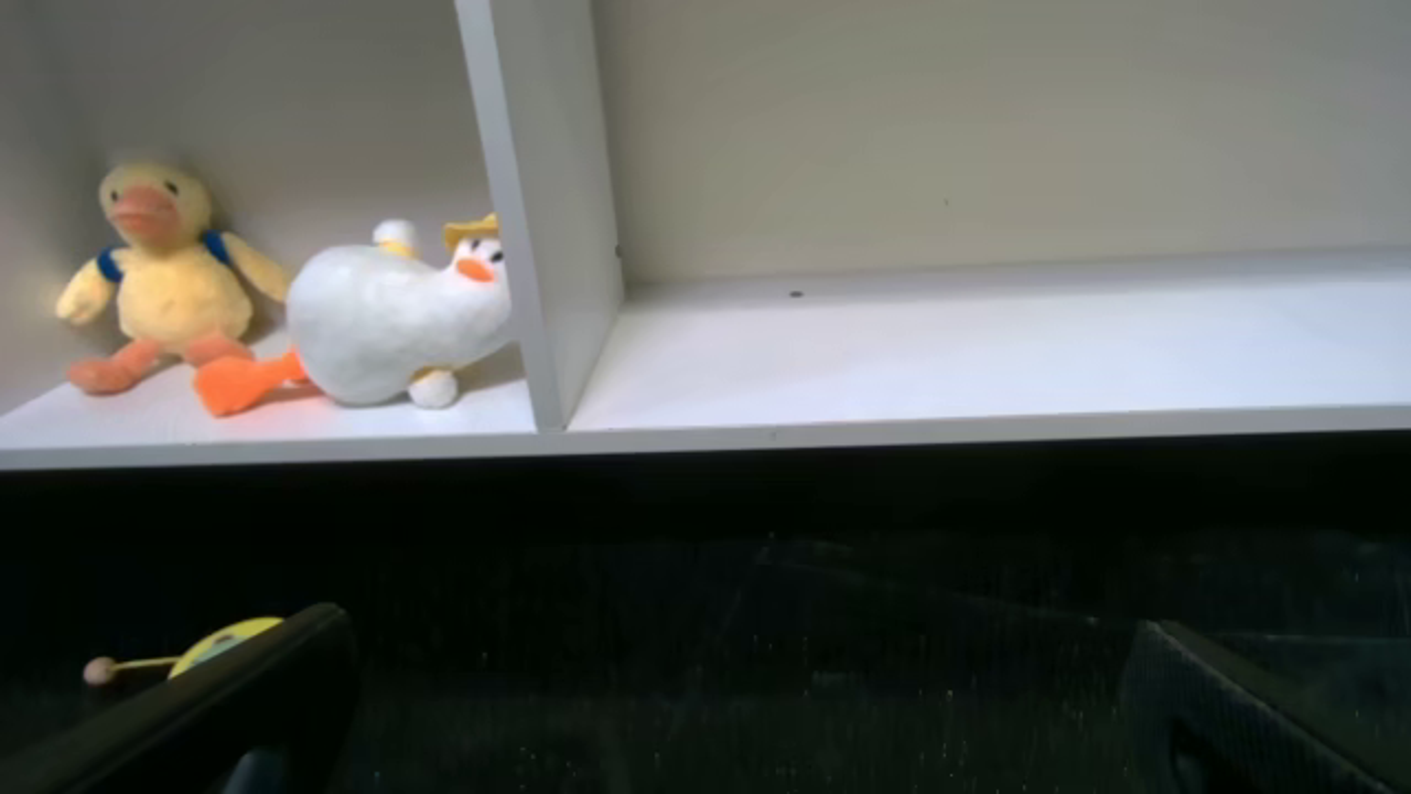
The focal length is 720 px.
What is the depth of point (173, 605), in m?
0.37
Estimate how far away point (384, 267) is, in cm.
33.8
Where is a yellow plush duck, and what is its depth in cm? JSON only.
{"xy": [184, 301], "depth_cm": 40.9}
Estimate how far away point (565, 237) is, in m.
0.33
